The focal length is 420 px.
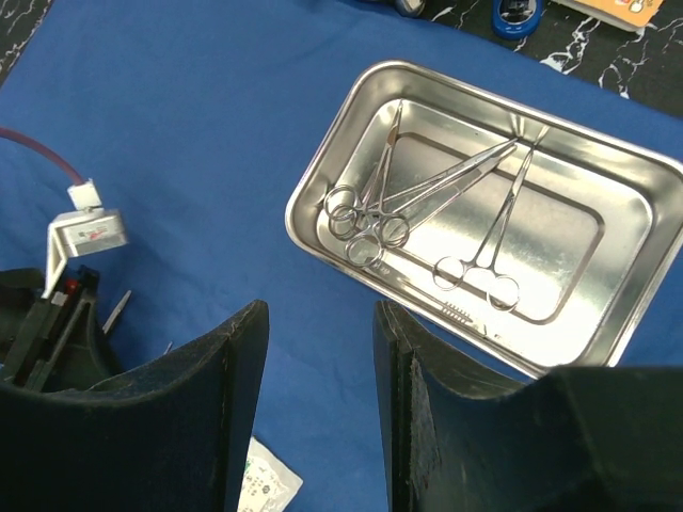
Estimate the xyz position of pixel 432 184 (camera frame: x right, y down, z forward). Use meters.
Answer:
(0.072, -0.060, 0.332)

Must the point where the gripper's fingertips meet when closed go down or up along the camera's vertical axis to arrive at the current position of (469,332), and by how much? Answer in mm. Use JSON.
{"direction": "down", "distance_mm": 33}

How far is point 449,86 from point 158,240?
0.29 m

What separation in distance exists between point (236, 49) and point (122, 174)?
167 millimetres

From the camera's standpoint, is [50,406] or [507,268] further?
[507,268]

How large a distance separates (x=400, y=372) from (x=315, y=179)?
25.1 cm

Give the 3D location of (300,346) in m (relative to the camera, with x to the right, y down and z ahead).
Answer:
(-0.034, 0.070, 0.341)

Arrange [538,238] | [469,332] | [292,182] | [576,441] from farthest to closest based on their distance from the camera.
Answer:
[292,182] > [538,238] > [469,332] > [576,441]

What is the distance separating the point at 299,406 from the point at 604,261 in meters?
0.25

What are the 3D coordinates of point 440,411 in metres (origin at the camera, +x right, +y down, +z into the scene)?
(0.015, 0.023, 0.063)

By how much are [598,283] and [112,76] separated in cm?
49.6

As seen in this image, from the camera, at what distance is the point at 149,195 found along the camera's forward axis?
0.40 metres

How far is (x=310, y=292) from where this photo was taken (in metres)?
0.35

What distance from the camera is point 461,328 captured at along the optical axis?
11.14 inches

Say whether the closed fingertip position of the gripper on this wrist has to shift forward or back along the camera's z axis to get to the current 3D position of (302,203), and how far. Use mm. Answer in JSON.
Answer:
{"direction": "forward", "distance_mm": 176}

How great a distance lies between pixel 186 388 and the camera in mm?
70

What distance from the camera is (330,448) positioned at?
321 millimetres

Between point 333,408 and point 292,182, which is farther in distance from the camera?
point 292,182

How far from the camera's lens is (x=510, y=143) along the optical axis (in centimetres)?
32.0

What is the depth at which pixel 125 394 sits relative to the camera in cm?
6.4

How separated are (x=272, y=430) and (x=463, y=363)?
28.6 centimetres

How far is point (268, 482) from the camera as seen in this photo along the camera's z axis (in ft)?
1.07

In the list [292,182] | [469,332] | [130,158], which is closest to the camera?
[469,332]

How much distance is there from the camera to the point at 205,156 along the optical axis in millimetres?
395

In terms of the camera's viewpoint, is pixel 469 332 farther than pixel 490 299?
No

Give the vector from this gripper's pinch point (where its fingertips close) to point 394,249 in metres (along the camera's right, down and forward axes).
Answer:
(0.049, -0.025, 0.184)

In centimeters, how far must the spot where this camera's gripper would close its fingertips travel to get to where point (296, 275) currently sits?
20.5
